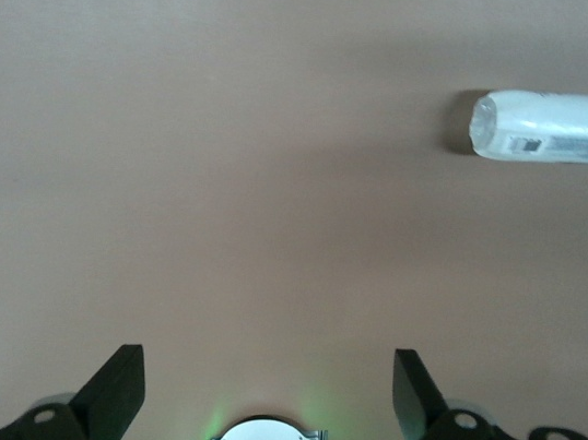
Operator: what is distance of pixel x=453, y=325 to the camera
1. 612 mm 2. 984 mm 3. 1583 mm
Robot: 1
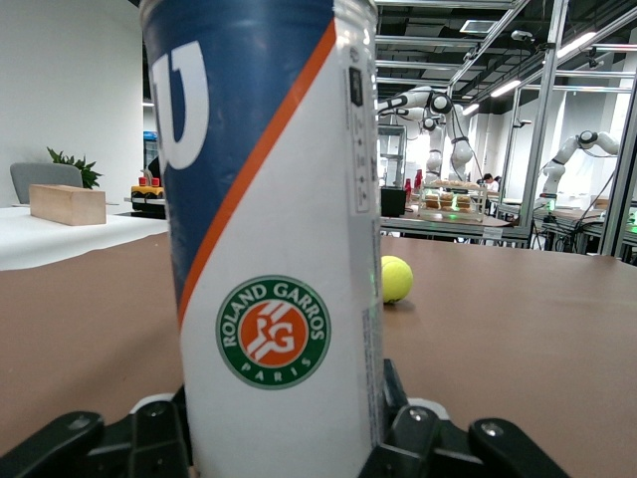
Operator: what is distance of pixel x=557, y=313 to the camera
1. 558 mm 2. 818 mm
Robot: 1
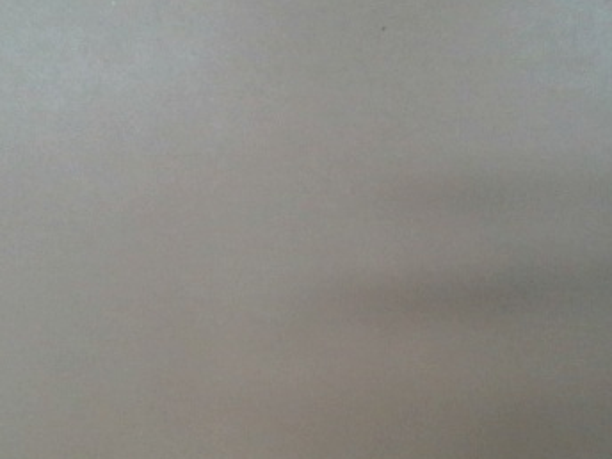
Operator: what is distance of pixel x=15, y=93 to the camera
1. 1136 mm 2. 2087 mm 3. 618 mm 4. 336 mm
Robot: 3
